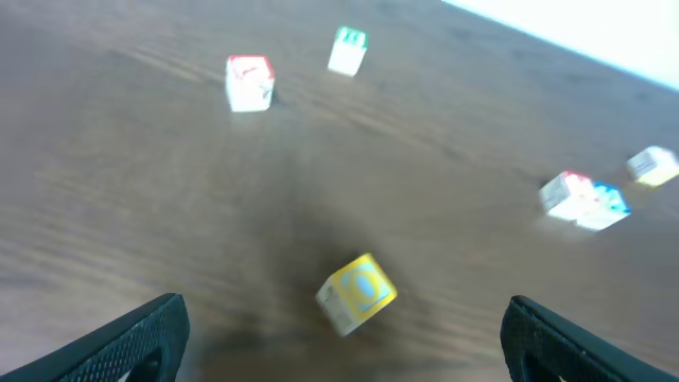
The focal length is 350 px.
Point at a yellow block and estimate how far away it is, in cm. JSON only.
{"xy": [355, 294], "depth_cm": 18.9}
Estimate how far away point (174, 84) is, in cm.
27.6
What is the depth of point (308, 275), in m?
0.220
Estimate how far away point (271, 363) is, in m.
0.186
